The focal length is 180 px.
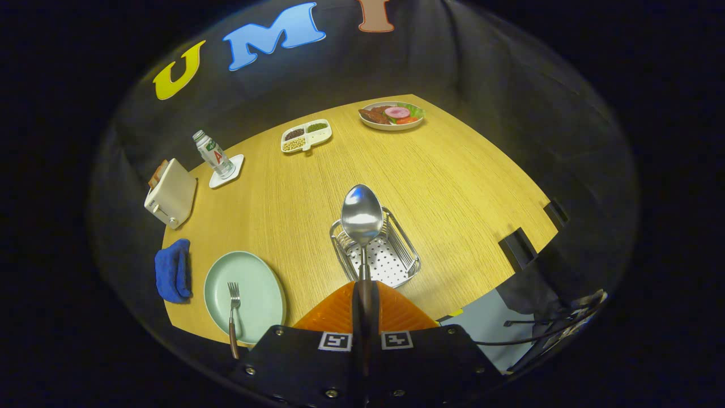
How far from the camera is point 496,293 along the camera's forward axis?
0.77 meters

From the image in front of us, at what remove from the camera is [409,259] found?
256mm

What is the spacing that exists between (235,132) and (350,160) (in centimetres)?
55.5

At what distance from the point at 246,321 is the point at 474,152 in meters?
0.67

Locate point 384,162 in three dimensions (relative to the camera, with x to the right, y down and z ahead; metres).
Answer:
(0.040, -0.118, 0.413)

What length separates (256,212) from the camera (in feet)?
1.19

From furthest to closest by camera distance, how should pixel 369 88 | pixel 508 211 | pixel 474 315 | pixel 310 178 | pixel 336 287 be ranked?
pixel 474 315, pixel 369 88, pixel 310 178, pixel 508 211, pixel 336 287

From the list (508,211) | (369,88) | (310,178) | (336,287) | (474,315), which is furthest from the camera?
(474,315)

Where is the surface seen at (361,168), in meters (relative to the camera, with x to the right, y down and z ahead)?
(-0.015, -0.101, 0.409)

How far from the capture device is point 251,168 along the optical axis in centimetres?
47.6

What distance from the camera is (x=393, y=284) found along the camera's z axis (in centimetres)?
24.1

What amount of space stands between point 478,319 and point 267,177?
4.083ft

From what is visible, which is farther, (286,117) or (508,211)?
(286,117)

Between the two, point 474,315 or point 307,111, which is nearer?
point 307,111

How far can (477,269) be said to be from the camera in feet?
0.77

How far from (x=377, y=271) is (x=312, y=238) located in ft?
0.44

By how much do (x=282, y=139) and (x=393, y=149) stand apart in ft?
1.22

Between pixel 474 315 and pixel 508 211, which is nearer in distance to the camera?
pixel 508 211

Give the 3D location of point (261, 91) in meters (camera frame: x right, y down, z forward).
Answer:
(-0.368, -0.456, 0.418)

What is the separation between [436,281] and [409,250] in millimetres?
71

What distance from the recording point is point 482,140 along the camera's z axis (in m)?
0.43

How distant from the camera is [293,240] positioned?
31.0 cm

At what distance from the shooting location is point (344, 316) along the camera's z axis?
8.9 centimetres
